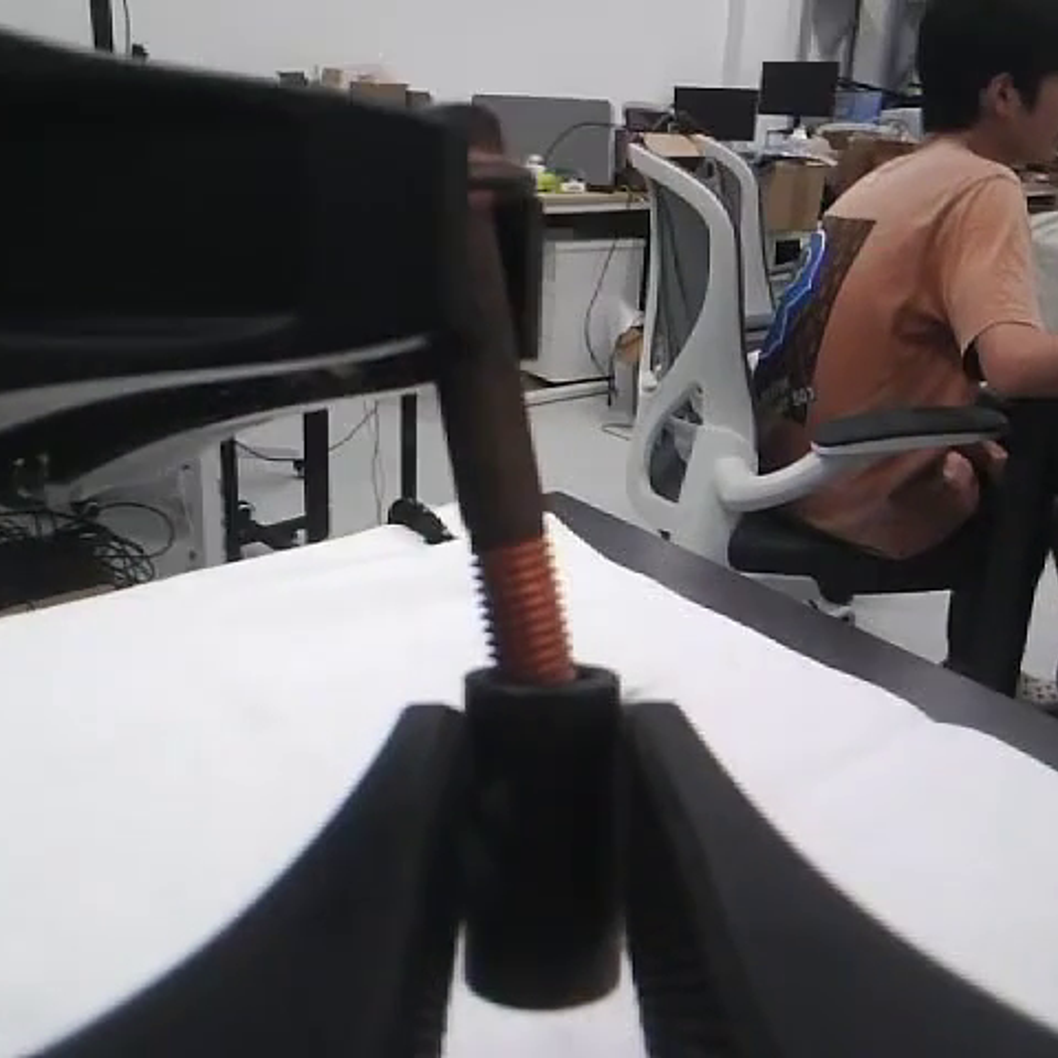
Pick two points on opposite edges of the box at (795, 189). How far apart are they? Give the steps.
True size ≈ 21.8 cm
Endpoints: (795, 159), (795, 232)
Apparent size = 232 - 159 = 73 px
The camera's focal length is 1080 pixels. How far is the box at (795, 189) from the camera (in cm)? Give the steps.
Distance = focal length * true size / apparent size = 1080 * 21.8 / 73 = 322.5 cm
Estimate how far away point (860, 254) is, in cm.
153.4
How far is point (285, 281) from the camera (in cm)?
10.8
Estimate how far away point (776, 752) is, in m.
0.562
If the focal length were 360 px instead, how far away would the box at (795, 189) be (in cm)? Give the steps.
Distance = focal length * true size / apparent size = 360 * 21.8 / 73 = 107.5 cm
